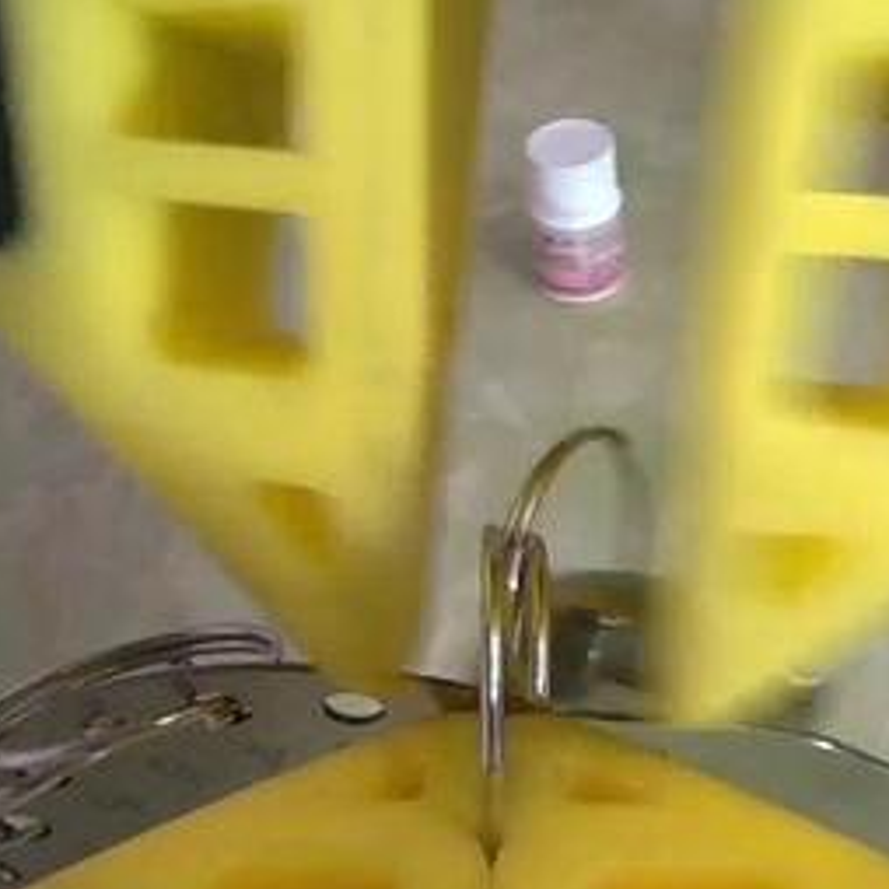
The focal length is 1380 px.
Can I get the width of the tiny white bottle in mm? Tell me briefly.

27 mm, roughly.

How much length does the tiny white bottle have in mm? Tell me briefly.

Approximately 56 mm.

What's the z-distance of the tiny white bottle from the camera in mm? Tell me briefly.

Close to 399 mm.

